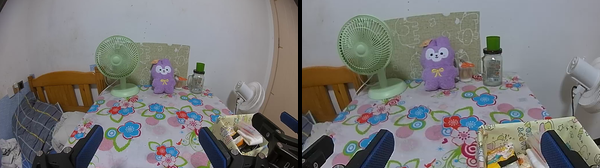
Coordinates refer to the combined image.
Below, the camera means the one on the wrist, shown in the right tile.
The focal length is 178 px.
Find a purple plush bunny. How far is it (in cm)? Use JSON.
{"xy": [437, 64], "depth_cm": 66.9}
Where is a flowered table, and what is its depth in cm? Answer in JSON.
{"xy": [417, 137], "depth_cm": 42.9}
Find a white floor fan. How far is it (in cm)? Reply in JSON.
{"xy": [596, 82], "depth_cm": 64.9}
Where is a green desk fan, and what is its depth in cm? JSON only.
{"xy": [368, 53], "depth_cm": 52.3}
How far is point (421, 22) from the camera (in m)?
0.720
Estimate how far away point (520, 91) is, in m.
0.633
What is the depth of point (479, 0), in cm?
69.8
